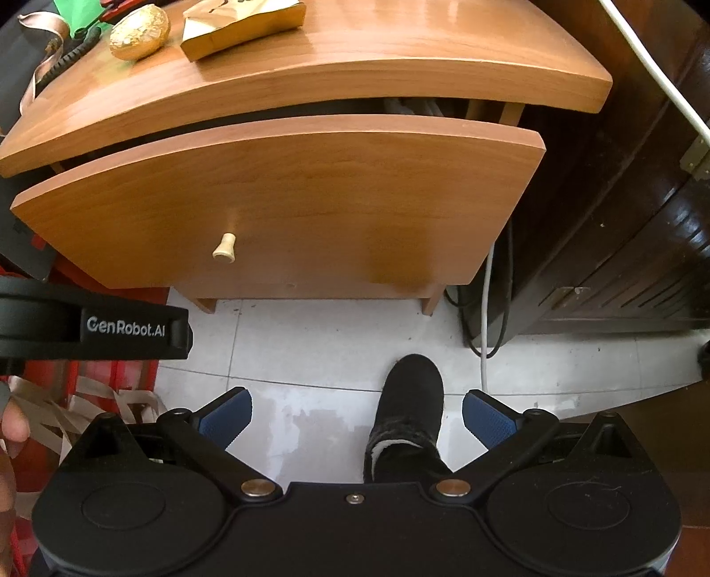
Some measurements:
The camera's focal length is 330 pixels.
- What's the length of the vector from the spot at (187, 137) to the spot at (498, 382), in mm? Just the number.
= 528
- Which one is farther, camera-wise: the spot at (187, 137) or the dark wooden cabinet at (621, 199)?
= dark wooden cabinet at (621, 199)
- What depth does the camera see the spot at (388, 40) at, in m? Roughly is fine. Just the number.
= 0.11
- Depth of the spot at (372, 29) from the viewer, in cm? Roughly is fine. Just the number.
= 11
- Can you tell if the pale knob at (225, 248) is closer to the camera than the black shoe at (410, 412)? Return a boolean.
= true
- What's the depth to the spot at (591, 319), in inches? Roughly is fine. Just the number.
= 15
